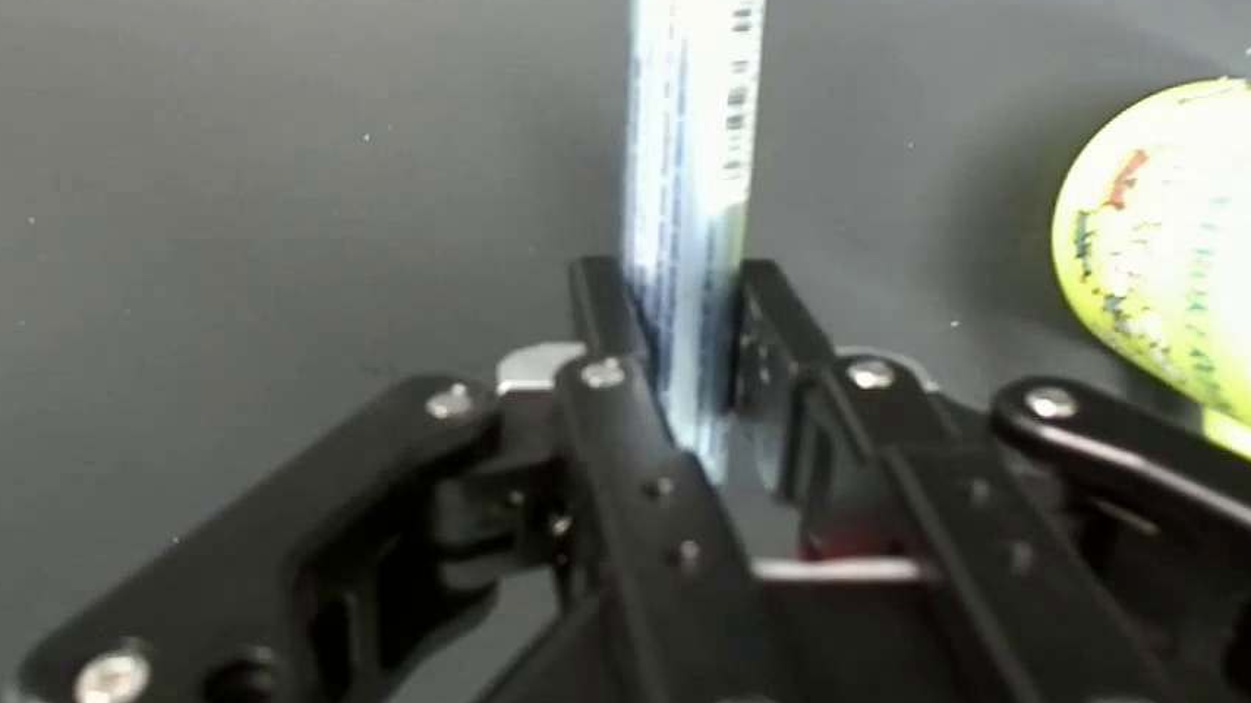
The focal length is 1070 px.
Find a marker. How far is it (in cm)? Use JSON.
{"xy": [695, 129], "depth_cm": 15.1}
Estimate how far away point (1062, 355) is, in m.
0.316
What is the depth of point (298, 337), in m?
0.338
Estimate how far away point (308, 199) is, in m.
0.332
